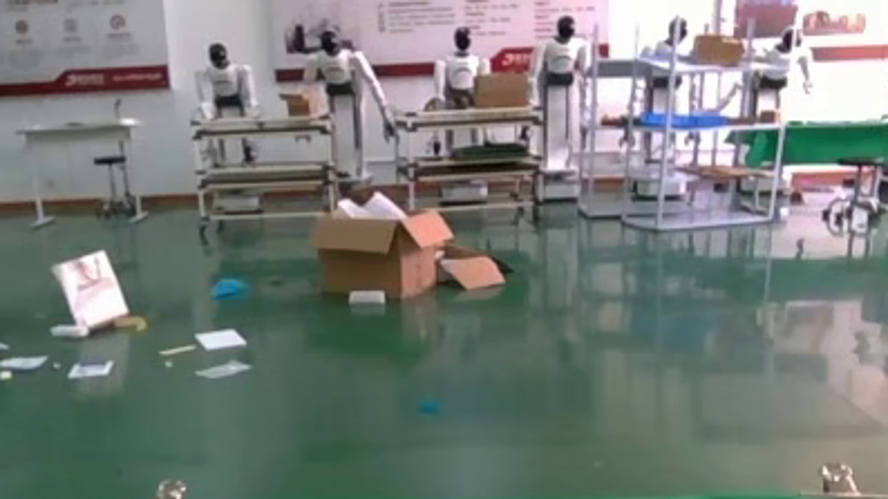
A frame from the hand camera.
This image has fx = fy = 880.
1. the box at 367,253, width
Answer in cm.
34.6 centimeters
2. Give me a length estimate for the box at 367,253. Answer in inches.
22.2 inches
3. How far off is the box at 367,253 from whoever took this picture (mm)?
4238 millimeters
